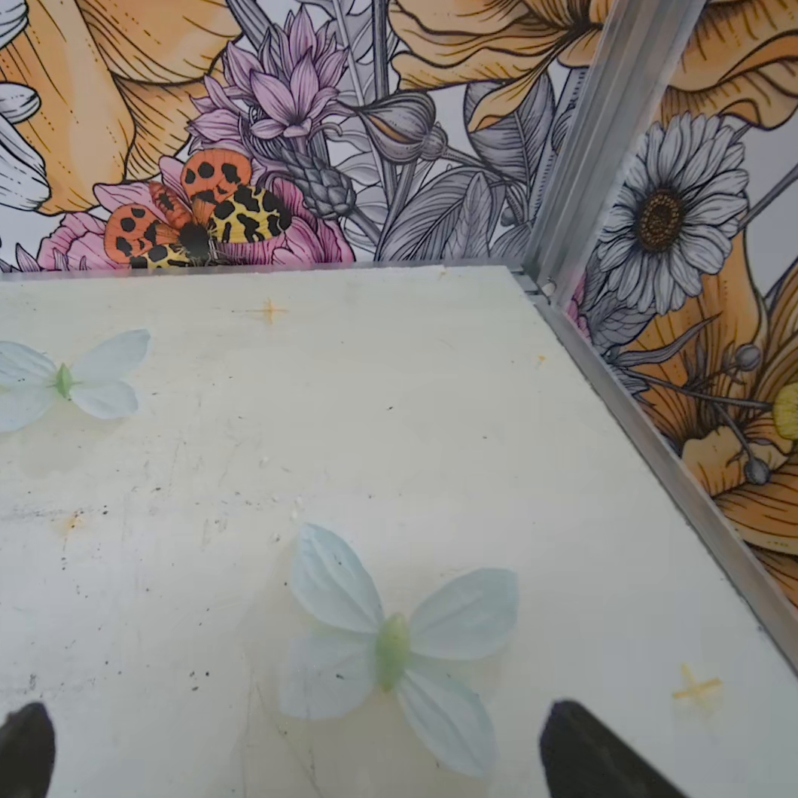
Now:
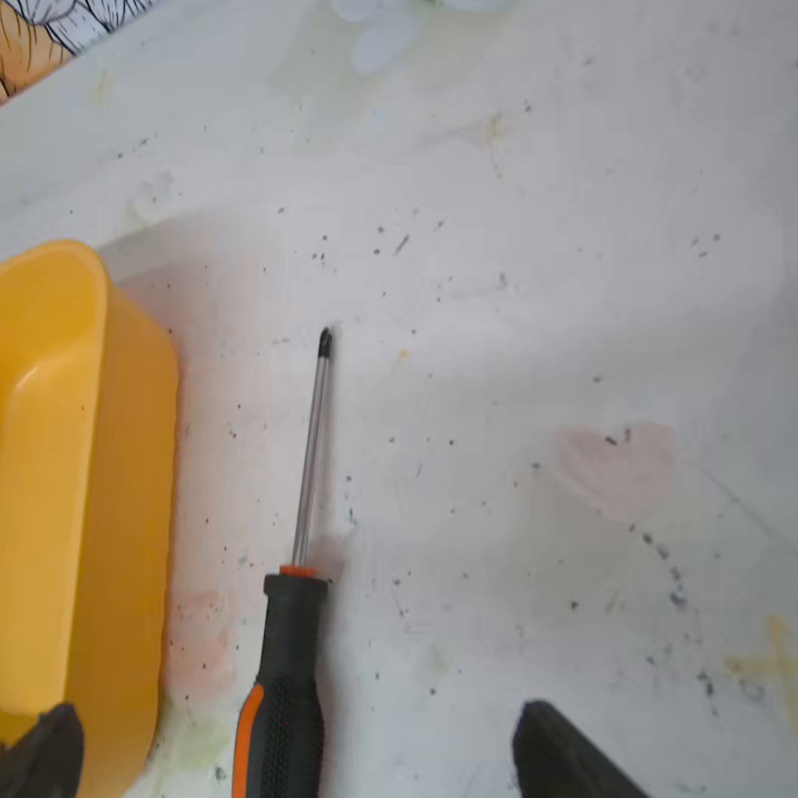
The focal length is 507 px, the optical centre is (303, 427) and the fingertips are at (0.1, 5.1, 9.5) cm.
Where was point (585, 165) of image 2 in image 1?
[132, 578]
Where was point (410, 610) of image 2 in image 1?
out of view
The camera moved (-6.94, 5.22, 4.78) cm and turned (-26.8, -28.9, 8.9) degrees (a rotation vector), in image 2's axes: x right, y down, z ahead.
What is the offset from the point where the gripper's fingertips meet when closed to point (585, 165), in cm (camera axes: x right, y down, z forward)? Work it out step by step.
Same point in image 1: (132, 578)
Lens distortion: small
Corrected for the turn = (132, 578) rotated by (26.8, 28.9, -8.9) degrees = (405, 334)
Disparity in x = 405 - 585 = -180 px
Pixels from centre = 405 - 303 = 102 px
Depth = (focal length * move right - pixels from centre * move ahead) / disparity = (507 * (-6.94) - 102 * 4.78) / (-180) = (-3518.58 - 487.56) / (-180) = -4006.14 / (-180) = 22.3 cm
Right of the camera ≈ 12.4 cm
Down from the camera ≈ -10.8 cm
From the fingertips = (right, down, depth) - fingertips = (12.4, -10.8, 22.3) - (0.1, 5.1, 9.5) = (12.3, -15.9, 12.8) cm
Is that point where the fingertips would close? no
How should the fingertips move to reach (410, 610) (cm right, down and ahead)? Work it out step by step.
Same point in image 1: out of view, so can't triangulate
Estimated depth ≈ 18.9 cm
Right of the camera ≈ 4.0 cm
Down from the camera ≈ 6.4 cm
From the fingertips = (right, down, depth) - fingertips = (4.0, 6.4, 18.9) - (0.1, 5.1, 9.5) = (3.9, 1.3, 9.4) cm
Is that point where the fingertips would close? no
